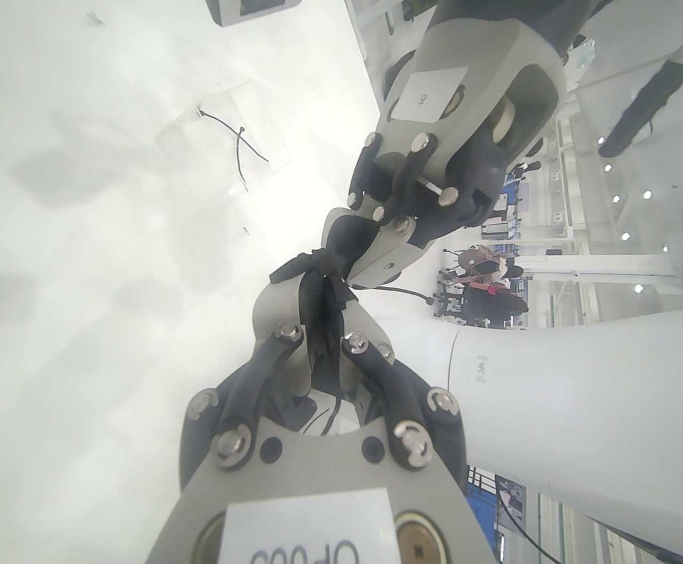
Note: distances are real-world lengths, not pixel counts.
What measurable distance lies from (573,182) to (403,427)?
6.342 metres

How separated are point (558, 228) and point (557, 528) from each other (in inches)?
180.43

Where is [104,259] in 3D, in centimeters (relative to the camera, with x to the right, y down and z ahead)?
(-19.7, -1.9, 20.9)

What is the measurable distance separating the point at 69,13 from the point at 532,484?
0.661 meters

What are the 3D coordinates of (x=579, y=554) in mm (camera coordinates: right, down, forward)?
(3014, 3293, 2856)

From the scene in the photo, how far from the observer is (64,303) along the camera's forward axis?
0.191m

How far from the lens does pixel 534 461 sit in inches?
11.11

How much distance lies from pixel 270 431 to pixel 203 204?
0.907 ft

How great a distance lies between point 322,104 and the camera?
0.428 metres

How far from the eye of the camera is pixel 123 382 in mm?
223

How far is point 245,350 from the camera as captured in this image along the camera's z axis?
325 mm

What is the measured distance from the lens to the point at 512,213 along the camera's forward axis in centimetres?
463.8

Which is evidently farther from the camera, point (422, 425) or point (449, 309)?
point (449, 309)

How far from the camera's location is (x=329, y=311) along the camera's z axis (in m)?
0.110

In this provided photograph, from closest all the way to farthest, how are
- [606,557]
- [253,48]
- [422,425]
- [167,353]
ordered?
[422,425]
[167,353]
[253,48]
[606,557]

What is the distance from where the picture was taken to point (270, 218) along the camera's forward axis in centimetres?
35.0

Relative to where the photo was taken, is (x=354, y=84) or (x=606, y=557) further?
(x=606, y=557)

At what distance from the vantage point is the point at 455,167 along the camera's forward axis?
95mm

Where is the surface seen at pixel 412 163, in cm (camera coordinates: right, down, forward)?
(3.5, -4.8, 9.8)

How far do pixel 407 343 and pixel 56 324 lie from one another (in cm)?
43.0

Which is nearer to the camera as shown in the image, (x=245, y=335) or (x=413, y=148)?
(x=413, y=148)

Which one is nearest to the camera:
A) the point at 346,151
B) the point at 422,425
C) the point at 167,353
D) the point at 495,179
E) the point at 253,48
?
the point at 422,425

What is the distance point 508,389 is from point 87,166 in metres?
0.509
